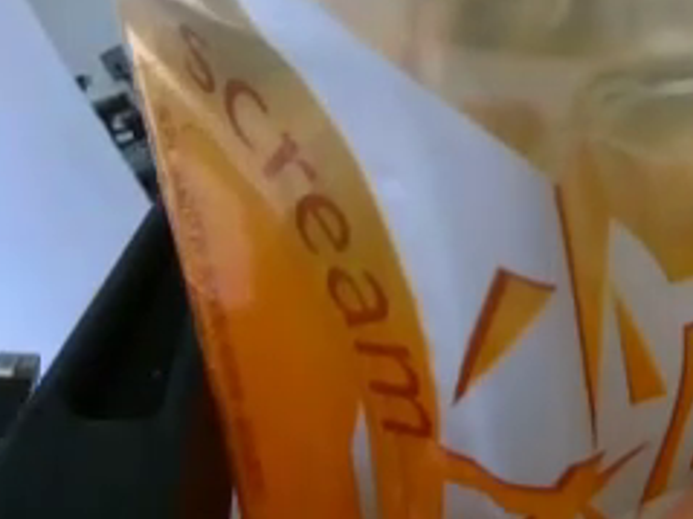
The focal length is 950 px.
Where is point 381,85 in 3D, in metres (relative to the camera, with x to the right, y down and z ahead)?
(0.003, -0.012, 0.064)

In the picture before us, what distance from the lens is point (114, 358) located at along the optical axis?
0.091m

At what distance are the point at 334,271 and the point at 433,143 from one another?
1.3 cm

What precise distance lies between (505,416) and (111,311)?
0.131ft

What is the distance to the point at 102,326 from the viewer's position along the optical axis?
0.092 m

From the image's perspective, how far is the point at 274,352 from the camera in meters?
0.079

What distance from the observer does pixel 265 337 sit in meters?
0.078

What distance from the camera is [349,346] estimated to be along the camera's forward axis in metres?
0.075

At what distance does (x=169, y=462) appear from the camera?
8.0 cm

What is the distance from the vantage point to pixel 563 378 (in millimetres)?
73

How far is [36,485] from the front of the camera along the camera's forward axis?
7.7 centimetres

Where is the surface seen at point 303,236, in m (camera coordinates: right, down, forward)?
(-0.003, -0.002, 0.071)

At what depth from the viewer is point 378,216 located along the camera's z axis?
68 millimetres

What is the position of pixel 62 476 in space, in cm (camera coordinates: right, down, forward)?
(-2.2, 1.7, 7.8)

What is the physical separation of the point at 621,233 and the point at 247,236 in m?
0.028

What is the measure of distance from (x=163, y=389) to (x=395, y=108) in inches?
1.49

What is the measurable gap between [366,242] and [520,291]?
12 millimetres
